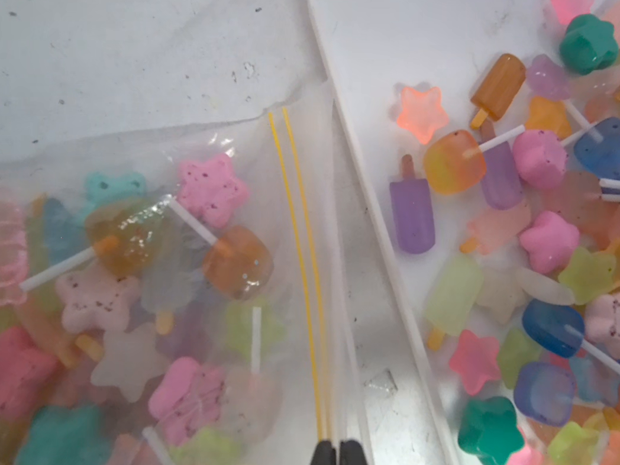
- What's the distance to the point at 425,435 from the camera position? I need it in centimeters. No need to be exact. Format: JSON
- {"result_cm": 15}
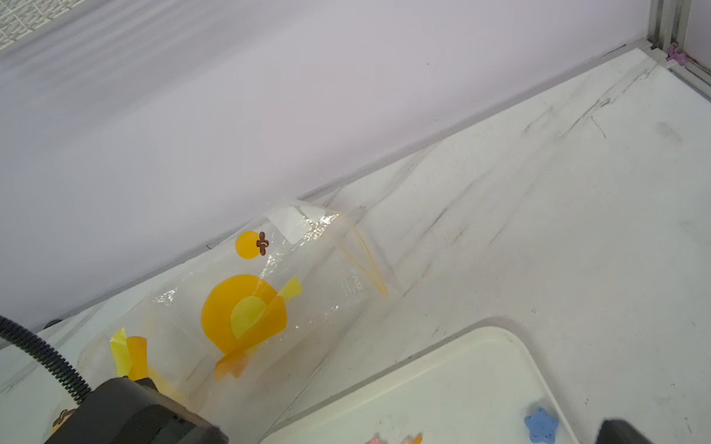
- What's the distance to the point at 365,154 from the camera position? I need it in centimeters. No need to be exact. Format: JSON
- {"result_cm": 55}
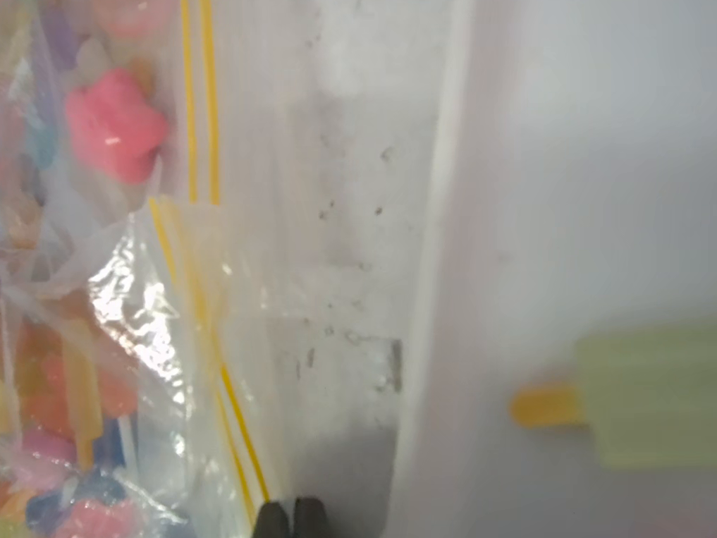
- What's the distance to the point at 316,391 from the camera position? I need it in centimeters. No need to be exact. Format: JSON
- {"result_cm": 9}
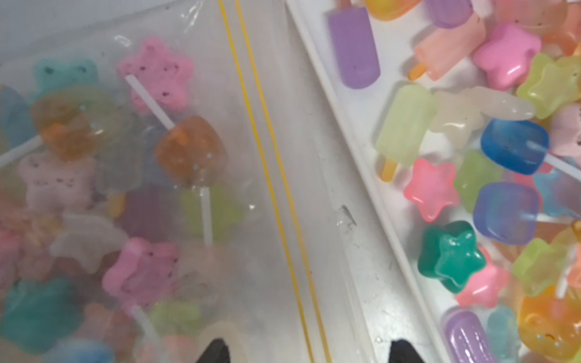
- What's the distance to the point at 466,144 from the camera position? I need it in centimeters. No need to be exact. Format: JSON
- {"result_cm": 13}
